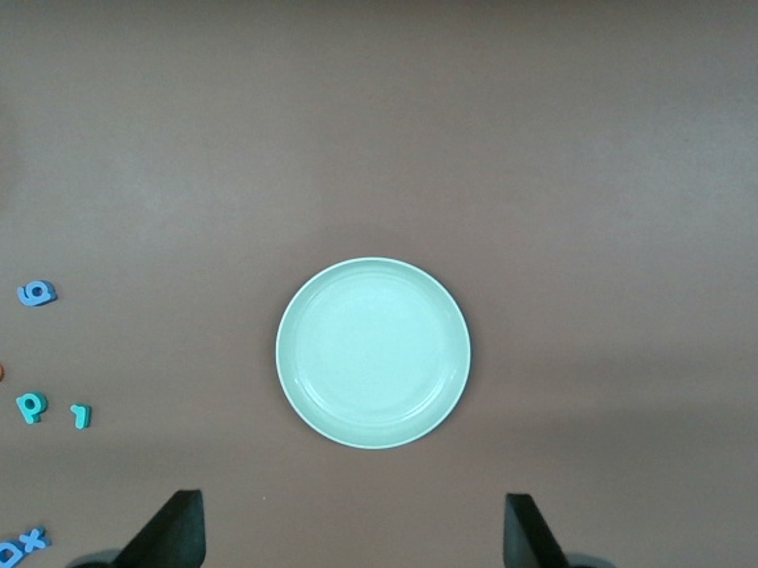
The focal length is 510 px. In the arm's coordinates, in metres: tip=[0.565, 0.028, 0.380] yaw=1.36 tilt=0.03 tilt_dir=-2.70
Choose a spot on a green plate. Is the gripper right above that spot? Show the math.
Green plate: pixel (373, 350)
Going straight down, the gripper lands at: (385, 342)
Error right in the image ≈ -0.013 m
Error up in the image ≈ -0.009 m
Image right, in the arm's axes = (cos(yaw), sin(yaw)) = (cos(1.36), sin(1.36)) = (0.209, 0.978)
Image up, in the arm's axes = (-sin(yaw), cos(yaw)) = (-0.978, 0.209)
Move = error right × image right + error up × image up = -0.013 × (0.209, 0.978) + (-0.009) × (-0.978, 0.209) = (0.006, -0.015) m
Target = tip + move = (0.565, 0.028) + (0.006, -0.015) = (0.571, 0.013) m
Distance to move = √(0.006² + (-0.015)²) = 0.016 m
Lined up (within 0.02 m)? 0.016 < 0.02, so yes
